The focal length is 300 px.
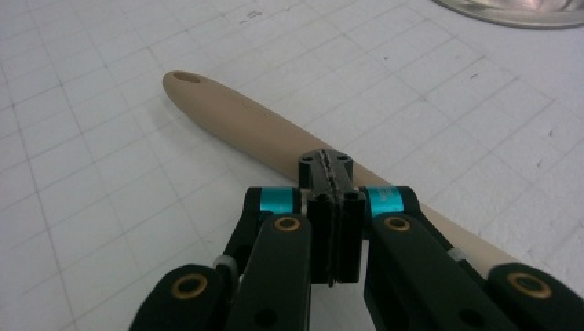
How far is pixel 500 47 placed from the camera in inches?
6.28

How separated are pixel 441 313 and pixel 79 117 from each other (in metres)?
0.17

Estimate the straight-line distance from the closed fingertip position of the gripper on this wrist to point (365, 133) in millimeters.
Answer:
39

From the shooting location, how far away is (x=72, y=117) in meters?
0.14

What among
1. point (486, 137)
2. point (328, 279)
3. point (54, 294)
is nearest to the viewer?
point (328, 279)

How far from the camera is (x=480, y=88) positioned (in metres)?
0.14

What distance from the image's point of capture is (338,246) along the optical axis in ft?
0.25

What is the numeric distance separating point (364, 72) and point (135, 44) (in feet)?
0.42

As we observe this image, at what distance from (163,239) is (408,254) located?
9.0cm

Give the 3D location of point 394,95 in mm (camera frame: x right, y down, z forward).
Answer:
(50, -33, 145)

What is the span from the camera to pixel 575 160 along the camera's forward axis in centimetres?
12.4

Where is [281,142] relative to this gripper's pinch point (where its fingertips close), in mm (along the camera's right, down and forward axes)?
(-12, -14, -7)

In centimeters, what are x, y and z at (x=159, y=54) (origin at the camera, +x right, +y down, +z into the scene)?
(-7.3, -6.1, 16.4)

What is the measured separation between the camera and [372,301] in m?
0.07

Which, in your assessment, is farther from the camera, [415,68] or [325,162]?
[415,68]

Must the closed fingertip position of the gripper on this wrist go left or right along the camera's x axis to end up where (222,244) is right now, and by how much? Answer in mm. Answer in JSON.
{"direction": "left", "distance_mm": 34}

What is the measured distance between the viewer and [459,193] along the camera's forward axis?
11.8 centimetres

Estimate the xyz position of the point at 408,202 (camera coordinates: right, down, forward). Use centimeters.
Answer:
(2.9, 0.9, 7.6)

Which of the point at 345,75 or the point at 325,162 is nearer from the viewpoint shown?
the point at 325,162

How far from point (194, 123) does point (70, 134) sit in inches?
2.29

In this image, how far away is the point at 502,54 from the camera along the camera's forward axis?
157 mm

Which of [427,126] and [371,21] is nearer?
[427,126]

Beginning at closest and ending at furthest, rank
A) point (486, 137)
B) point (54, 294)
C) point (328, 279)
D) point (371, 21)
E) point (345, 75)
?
point (328, 279), point (54, 294), point (486, 137), point (345, 75), point (371, 21)

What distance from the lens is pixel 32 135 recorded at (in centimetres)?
13.9

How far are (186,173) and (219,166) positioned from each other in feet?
0.05

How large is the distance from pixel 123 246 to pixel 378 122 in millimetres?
117

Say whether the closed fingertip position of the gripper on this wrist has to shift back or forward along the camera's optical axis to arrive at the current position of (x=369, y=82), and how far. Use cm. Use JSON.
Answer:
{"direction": "forward", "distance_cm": 3.7}
